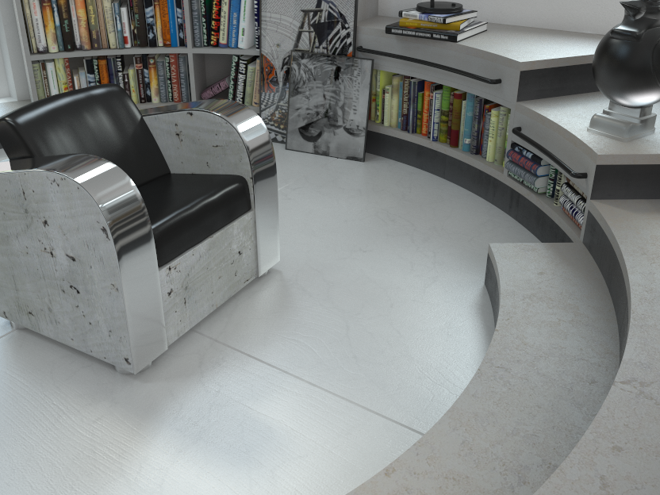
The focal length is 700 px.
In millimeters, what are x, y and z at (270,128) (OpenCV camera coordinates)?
(-346, -694, 4079)

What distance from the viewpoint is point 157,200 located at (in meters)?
2.36

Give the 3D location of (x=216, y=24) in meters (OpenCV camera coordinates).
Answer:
(-0.65, -1.28, 3.98)

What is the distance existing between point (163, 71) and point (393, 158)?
148cm

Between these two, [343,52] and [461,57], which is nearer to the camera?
[461,57]

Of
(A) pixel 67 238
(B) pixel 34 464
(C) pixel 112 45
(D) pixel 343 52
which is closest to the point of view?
(B) pixel 34 464

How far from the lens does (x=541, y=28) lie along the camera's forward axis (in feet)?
11.8

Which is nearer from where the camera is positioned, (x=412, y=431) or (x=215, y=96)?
(x=412, y=431)

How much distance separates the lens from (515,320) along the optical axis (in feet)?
7.12

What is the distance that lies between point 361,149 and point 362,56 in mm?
494

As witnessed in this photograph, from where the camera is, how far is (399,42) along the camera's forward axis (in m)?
3.54

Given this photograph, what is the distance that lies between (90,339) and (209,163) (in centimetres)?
76

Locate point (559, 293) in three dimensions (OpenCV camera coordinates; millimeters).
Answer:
(746, 147, 2312)

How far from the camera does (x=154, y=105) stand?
4.19 meters

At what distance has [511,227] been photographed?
3125 millimetres

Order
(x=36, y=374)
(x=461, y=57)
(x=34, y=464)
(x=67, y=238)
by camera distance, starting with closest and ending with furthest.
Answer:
(x=34, y=464) < (x=67, y=238) < (x=36, y=374) < (x=461, y=57)

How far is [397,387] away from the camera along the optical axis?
216cm

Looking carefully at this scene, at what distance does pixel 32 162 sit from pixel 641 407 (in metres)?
1.79

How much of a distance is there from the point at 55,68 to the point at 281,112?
1.39 meters

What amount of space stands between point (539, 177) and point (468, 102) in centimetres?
60

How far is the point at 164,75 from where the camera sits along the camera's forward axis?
4.15 m

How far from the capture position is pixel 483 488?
5.21 ft

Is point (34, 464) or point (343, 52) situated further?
point (343, 52)
